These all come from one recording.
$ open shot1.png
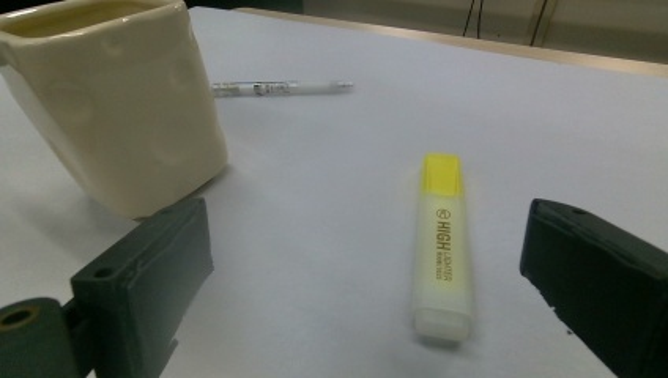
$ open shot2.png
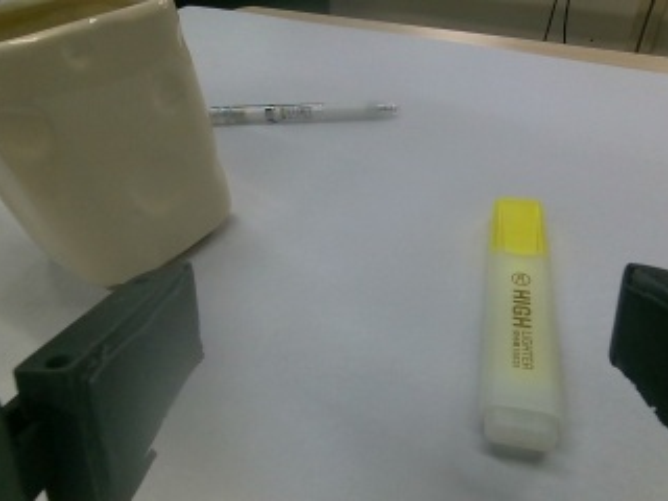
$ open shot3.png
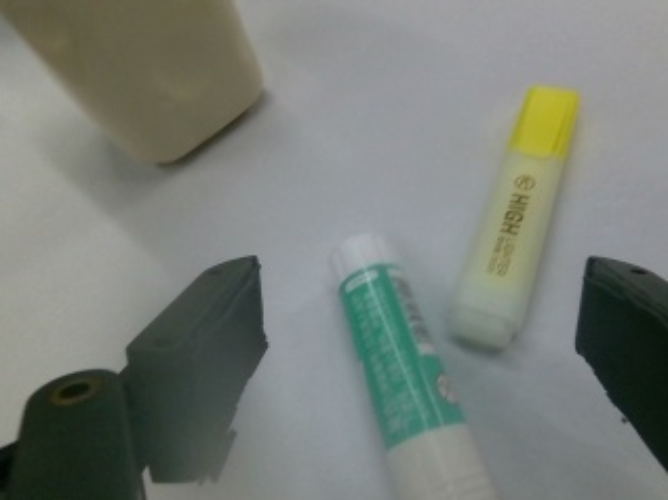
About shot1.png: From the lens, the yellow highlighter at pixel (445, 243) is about 0.164 m away.
